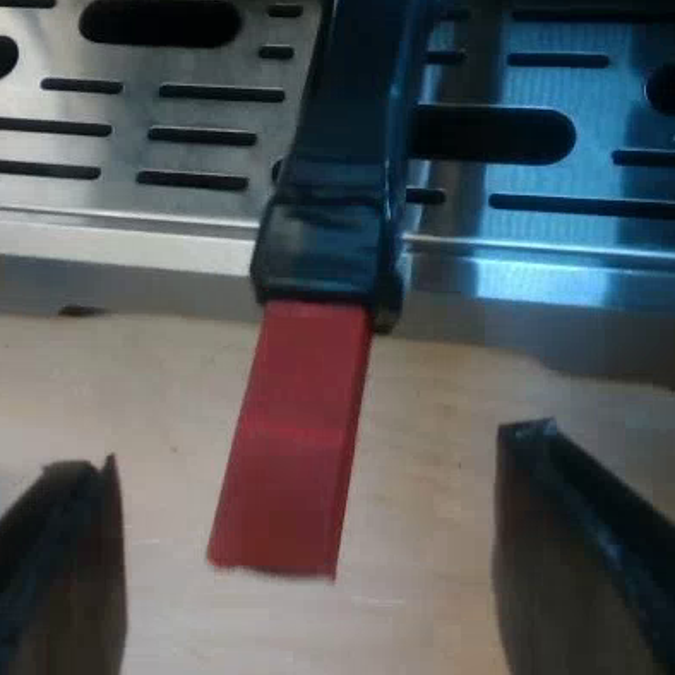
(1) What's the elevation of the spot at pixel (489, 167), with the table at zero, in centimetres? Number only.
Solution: 5.8
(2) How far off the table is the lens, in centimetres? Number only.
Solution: 33.4
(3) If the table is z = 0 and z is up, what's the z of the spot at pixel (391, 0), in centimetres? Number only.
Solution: 16.1
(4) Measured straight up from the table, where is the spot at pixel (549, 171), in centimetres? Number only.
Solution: 5.8
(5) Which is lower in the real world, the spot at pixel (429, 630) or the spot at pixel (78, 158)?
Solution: spot at pixel (429, 630)
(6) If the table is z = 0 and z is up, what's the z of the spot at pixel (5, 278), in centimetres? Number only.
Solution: 3.9
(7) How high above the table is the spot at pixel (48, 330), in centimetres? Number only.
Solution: 0.0
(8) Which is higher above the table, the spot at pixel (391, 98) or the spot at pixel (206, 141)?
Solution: spot at pixel (391, 98)
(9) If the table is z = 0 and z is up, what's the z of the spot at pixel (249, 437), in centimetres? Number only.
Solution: 15.8
